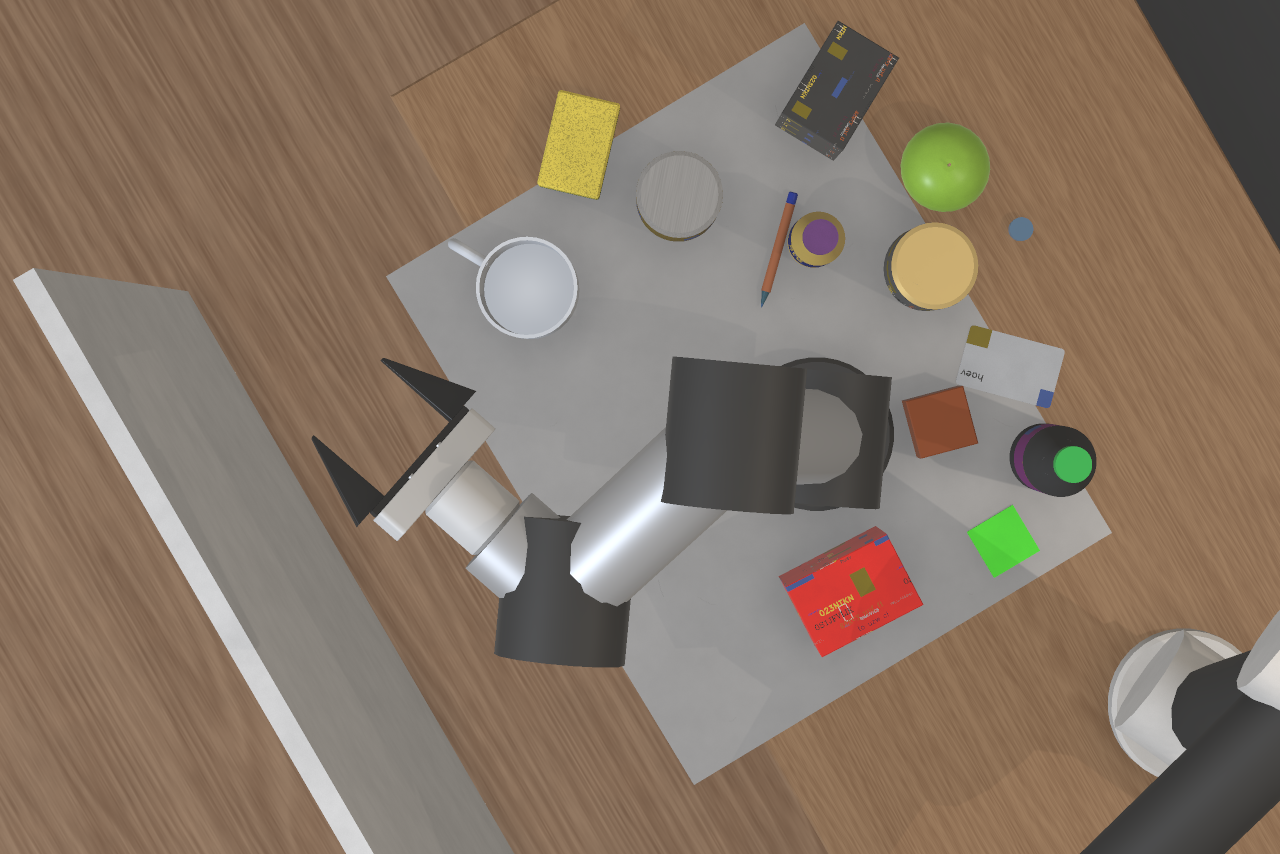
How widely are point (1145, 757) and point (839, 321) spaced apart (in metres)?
0.465

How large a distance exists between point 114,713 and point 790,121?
4.608 feet

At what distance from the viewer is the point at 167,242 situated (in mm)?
4204

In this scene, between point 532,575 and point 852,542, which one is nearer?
point 532,575

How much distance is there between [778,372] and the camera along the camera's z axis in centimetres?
279.5

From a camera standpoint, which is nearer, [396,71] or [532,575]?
[532,575]

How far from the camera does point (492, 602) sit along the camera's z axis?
4.212 m

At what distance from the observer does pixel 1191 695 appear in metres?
3.080

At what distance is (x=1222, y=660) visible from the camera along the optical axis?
308.1 centimetres

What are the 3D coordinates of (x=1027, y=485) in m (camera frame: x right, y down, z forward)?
(0.336, 0.051, 3.246)

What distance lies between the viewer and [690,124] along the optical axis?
3.289 m

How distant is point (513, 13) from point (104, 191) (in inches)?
19.72

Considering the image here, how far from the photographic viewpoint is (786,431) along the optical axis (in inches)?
110.47

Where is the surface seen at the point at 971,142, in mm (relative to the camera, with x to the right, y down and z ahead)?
(286, -245, 3229)

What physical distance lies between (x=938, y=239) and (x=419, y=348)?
3.752 ft

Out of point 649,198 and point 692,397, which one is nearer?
point 692,397

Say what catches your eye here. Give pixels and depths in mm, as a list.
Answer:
- pen [778, 246]: 3282 mm
- card [1010, 366]: 3292 mm

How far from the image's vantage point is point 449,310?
3.292 meters
